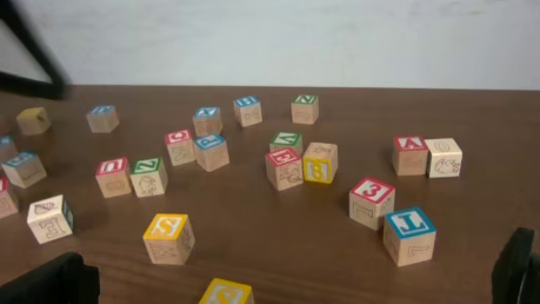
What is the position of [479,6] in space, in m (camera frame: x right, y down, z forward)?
(0.288, -0.199, 0.507)

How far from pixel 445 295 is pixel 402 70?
389 mm

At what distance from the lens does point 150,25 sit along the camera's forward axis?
2.156 ft

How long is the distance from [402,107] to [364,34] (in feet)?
0.417

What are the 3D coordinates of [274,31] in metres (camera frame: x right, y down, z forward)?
(0.008, -0.193, 0.603)

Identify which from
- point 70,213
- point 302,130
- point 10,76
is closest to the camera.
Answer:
point 10,76

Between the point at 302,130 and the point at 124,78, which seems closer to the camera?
the point at 302,130

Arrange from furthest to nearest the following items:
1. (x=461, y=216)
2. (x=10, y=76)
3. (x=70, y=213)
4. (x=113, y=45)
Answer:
(x=113, y=45) > (x=70, y=213) > (x=461, y=216) > (x=10, y=76)

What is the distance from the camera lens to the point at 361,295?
0.287m

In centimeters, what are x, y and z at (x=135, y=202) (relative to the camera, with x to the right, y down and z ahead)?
(-14.5, 5.4, 41.7)

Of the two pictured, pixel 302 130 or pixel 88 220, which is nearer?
pixel 88 220

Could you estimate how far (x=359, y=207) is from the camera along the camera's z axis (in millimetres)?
344

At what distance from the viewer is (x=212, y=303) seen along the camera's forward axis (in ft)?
0.854

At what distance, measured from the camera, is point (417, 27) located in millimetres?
544

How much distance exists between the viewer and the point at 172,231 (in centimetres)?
32.5

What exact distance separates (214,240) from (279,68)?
365 millimetres

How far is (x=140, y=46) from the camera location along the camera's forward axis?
0.684 meters

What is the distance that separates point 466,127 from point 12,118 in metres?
0.712

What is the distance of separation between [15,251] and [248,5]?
44.6cm

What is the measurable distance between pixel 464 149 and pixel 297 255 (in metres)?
0.244

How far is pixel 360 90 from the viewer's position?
0.602 metres

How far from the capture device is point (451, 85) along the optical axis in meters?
0.575

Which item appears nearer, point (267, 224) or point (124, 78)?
point (267, 224)
